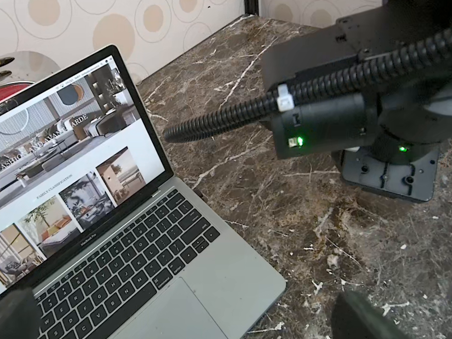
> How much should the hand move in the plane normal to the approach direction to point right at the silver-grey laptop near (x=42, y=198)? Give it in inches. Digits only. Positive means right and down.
-6.7, 5.7
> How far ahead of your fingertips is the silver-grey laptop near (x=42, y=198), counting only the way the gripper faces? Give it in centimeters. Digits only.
23.8
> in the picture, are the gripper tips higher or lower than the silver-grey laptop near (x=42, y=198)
lower
